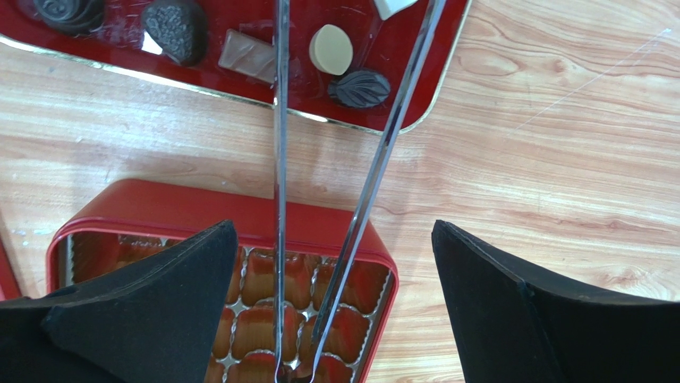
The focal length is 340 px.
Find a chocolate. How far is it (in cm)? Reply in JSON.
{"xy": [173, 17], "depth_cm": 16.8}
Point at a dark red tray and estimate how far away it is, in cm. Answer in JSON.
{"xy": [383, 39], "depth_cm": 20.4}
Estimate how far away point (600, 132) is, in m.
0.259
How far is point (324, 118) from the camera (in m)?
0.206
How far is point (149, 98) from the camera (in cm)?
19.5
